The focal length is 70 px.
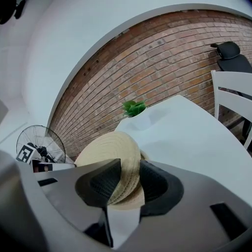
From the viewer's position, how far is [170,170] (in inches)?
2.65

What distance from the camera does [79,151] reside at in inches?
58.89

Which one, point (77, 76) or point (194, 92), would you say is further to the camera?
point (77, 76)

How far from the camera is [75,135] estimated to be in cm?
122.5

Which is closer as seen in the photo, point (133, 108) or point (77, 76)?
point (133, 108)

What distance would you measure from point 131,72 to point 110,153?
2.127ft

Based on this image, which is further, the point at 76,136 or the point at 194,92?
the point at 76,136

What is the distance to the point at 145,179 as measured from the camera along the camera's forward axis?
0.282 feet

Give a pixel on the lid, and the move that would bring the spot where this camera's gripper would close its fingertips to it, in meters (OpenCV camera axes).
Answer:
[104,150], offset (-0.047, 0.003, 0.052)

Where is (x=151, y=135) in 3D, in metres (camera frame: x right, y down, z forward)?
(0.114, 0.044, 0.324)

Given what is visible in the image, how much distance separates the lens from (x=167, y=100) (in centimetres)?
54.3

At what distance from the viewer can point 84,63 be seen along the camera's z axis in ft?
1.752

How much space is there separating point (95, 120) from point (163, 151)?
86.9cm

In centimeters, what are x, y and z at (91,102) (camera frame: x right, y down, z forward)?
(-39.3, -26.6, 79.5)

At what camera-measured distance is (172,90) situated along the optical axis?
0.529 m

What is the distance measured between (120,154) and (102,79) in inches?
29.23

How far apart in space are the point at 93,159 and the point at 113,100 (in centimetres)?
64.9

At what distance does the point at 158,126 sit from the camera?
1.119 feet
